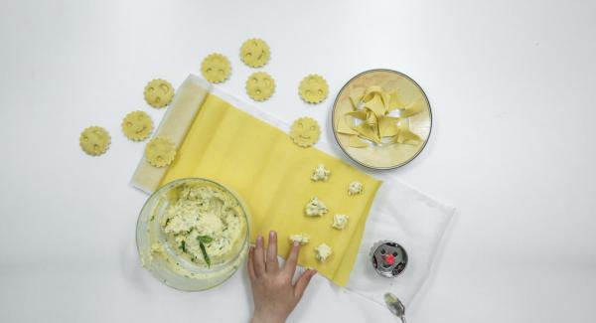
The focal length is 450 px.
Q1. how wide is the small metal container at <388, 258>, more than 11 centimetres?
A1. nope

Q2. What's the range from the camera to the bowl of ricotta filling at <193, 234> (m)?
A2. The camera is 0.731 metres from the bowl of ricotta filling at <193, 234>.

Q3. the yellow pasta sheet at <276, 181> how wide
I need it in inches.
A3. Best guess: 7.1 inches.

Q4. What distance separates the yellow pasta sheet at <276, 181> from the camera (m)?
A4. I'd estimate 0.778 metres.

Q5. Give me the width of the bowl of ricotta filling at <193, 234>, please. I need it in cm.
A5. It measures about 19.2 centimetres.

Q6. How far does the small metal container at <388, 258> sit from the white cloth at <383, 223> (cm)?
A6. 6.1 centimetres or so.

